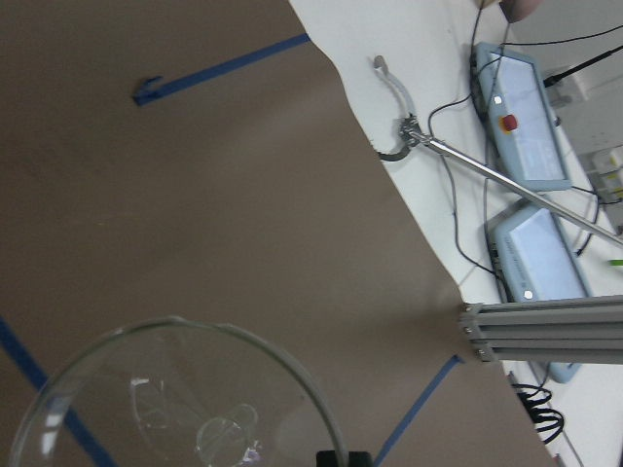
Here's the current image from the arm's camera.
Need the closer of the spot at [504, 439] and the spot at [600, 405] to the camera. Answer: spot at [504, 439]
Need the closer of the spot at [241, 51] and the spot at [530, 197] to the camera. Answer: spot at [241, 51]
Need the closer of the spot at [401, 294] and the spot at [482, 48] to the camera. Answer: spot at [401, 294]
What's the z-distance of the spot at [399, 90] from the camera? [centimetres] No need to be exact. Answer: 73
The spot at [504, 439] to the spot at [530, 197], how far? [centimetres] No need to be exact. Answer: 45
